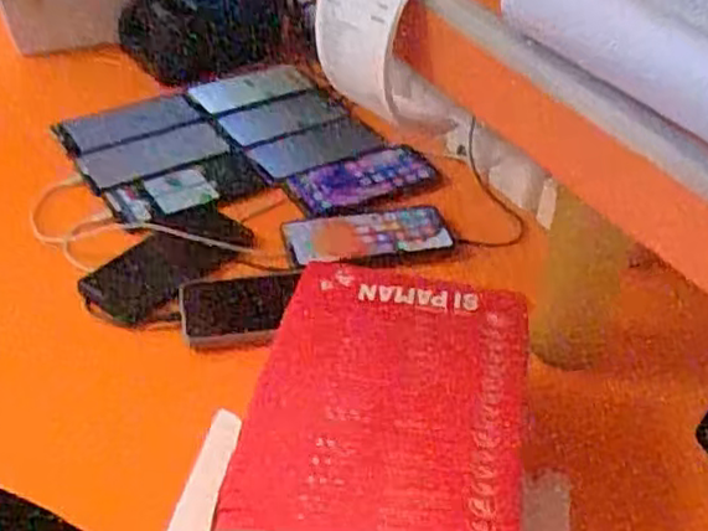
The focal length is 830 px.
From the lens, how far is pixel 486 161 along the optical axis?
95.4 centimetres

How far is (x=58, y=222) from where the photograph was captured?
864 millimetres

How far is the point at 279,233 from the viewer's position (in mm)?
875

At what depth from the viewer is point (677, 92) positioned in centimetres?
42.0

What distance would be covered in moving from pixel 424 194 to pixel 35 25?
63.7cm

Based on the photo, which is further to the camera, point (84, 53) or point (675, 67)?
point (84, 53)

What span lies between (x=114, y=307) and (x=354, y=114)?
1.306ft

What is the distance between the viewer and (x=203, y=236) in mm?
842

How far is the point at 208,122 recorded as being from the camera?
1.002 meters

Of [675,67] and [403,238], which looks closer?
[675,67]

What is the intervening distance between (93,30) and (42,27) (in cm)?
6.8

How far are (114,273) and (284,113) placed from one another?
351mm

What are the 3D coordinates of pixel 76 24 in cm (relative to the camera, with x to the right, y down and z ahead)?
(-39.1, -34.0, 119.1)

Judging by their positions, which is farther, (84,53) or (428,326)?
(84,53)

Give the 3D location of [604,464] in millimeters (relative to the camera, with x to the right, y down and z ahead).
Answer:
(213, 169, 700)

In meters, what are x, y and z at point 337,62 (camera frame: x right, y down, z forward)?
(-0.012, -0.150, 0.618)

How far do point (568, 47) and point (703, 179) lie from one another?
0.102m

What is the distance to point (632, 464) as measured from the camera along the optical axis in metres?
0.689

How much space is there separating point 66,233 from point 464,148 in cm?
44.2

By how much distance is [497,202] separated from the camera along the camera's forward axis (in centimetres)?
93.7

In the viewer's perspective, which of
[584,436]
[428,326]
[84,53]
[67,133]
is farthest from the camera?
[84,53]

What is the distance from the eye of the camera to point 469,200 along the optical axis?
93.0cm

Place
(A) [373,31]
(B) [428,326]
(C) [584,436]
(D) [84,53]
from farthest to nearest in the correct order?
(D) [84,53]
(C) [584,436]
(B) [428,326]
(A) [373,31]
